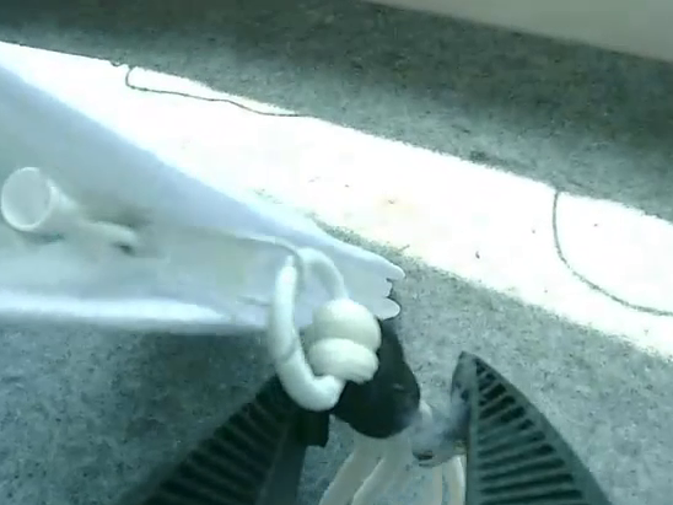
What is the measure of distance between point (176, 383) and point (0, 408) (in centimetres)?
7.9

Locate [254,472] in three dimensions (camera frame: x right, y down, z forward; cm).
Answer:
(-1.4, 3.7, 9.3)

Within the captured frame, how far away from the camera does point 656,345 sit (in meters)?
0.24

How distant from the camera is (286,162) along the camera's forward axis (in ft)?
1.12

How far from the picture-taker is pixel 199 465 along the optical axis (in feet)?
0.30

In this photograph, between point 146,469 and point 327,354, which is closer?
point 327,354

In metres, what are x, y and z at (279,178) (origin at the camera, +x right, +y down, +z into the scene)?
(-0.034, -0.044, 0.333)

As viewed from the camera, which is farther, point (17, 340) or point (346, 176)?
point (346, 176)

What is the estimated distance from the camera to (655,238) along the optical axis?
0.919ft

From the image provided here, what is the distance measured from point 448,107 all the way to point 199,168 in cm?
16.3

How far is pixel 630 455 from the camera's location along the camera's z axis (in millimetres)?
216

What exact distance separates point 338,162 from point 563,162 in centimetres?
13.3

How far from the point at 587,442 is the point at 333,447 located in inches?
4.12

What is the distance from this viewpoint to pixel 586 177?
0.31 m

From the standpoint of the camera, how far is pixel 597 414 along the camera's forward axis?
227 millimetres

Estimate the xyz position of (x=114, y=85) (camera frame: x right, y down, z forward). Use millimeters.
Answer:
(-157, -118, 407)

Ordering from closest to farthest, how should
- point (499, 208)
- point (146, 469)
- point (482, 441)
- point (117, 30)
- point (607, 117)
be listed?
1. point (482, 441)
2. point (146, 469)
3. point (499, 208)
4. point (607, 117)
5. point (117, 30)

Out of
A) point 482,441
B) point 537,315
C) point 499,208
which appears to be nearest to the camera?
point 482,441

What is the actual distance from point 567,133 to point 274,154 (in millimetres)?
181

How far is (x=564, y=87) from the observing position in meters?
0.36

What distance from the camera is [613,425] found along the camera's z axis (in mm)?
224

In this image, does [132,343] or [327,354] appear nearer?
[327,354]
